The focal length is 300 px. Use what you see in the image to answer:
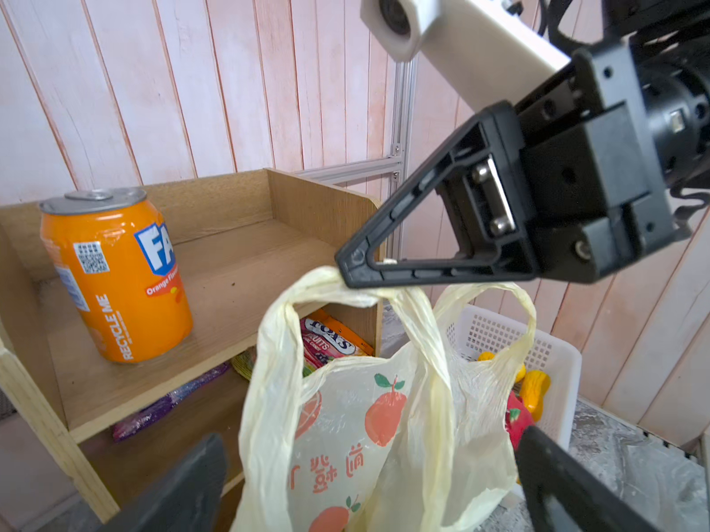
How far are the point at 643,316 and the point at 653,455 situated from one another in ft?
0.749

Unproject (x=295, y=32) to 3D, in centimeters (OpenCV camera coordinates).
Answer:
(-10.2, -38.3, 54.1)

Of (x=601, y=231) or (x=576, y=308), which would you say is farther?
(x=576, y=308)

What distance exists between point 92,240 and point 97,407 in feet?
0.350

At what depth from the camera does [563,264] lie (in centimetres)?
10.4

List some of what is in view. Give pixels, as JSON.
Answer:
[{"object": "free handle", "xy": [525, 313]}]

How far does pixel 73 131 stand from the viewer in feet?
1.279

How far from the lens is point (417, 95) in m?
0.725

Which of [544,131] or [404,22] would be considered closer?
[544,131]

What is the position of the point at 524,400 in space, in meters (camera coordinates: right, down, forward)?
(0.318, 0.236, 0.534)

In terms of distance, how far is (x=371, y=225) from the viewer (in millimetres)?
127

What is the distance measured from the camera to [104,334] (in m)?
0.219

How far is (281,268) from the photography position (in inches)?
15.00

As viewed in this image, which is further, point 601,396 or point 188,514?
point 601,396

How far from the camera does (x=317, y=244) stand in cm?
44.0

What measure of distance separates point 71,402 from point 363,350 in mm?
313

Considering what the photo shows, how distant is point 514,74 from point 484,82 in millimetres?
15

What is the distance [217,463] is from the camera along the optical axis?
0.089 meters
